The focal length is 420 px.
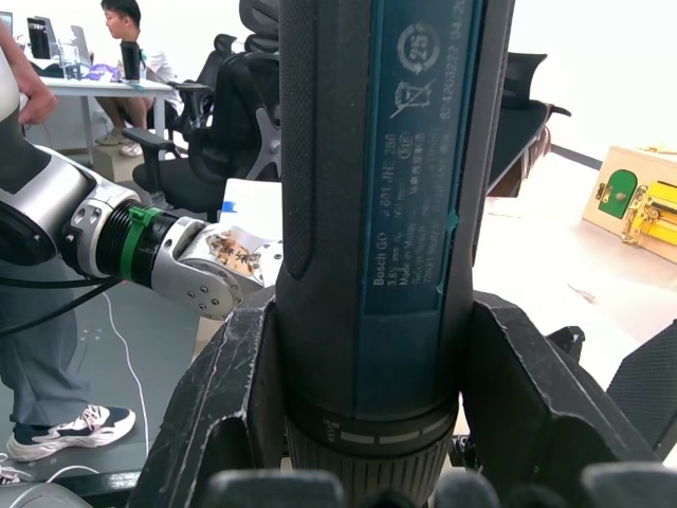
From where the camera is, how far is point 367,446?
7.6 centimetres

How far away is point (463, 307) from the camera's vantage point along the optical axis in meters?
0.073

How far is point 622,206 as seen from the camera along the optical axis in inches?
25.58

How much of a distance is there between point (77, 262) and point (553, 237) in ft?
1.964

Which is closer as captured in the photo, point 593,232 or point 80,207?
point 80,207

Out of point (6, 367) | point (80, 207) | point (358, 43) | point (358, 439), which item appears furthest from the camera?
point (6, 367)

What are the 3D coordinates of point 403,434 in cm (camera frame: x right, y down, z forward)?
(1.1, 3.3, 7.6)

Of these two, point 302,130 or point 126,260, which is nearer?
point 302,130

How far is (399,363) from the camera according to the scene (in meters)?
0.071

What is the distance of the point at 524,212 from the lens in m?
0.715

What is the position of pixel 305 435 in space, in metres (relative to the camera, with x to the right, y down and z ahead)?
(-0.007, 0.036, 0.082)

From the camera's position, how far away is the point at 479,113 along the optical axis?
2.40 inches

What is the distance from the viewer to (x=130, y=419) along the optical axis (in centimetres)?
105.3

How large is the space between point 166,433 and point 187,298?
0.237 metres

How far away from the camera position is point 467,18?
0.186 ft

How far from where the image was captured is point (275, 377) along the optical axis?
7.5 centimetres

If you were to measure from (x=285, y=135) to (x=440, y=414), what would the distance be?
0.058 meters

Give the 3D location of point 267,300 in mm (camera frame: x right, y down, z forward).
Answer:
(-14, 9, 81)

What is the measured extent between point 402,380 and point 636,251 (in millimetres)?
681

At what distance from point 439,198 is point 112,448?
1.215m

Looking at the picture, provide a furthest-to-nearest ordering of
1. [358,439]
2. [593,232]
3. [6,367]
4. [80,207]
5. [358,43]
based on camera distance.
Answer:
[6,367] → [593,232] → [80,207] → [358,439] → [358,43]

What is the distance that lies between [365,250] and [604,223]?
0.751 meters

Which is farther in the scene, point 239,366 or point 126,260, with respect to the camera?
point 126,260
